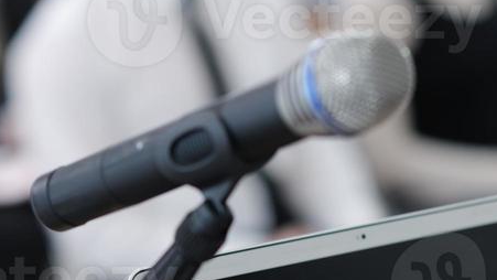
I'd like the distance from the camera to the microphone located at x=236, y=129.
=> In camera coordinates, the microphone located at x=236, y=129 has a depth of 1.26 m.
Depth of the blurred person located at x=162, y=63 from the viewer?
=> The distance from the camera to the blurred person located at x=162, y=63 is 3.27 m.
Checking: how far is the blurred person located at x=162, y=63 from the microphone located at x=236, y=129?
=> The 3D distance between the blurred person located at x=162, y=63 and the microphone located at x=236, y=129 comes to 2.04 m.
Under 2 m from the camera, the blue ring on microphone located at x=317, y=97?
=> Yes
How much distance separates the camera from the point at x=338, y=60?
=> From the lens, the point at x=338, y=60 is about 1.22 m away.
